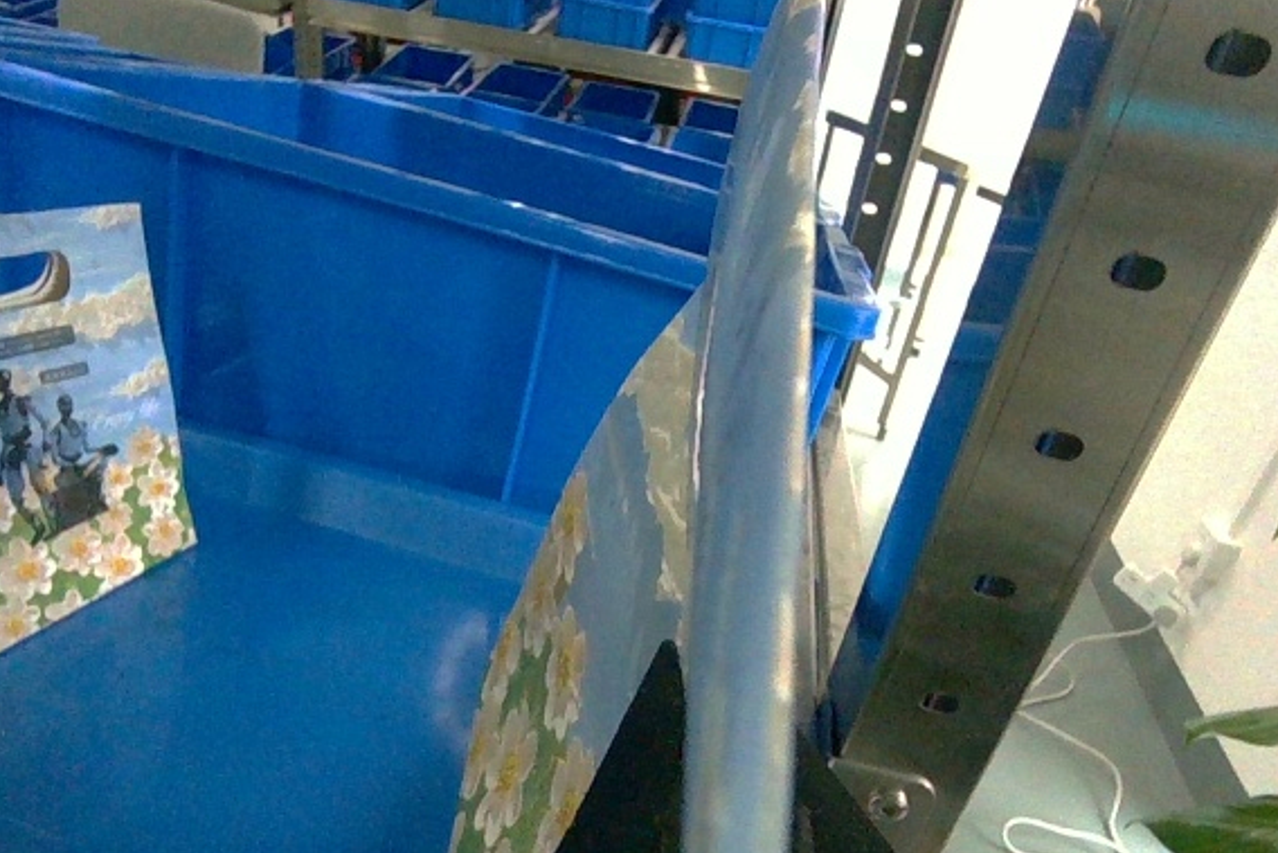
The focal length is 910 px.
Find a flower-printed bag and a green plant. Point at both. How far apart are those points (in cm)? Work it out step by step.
Flower-printed bag: at (32, 496), depth ≈ 34.2 cm
Green plant: at (1258, 847), depth ≈ 87.9 cm
Offset across the image ≈ 91.3 cm
Depth offset = 87.9 - 34.2 = 53.7 cm
Straight-line distance = √(offset across the image² + depth offset²) = √(91.3² + 53.7²) = 105.9 cm
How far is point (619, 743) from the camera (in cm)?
8.1
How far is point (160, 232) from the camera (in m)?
0.444
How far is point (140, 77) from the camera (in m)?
0.547
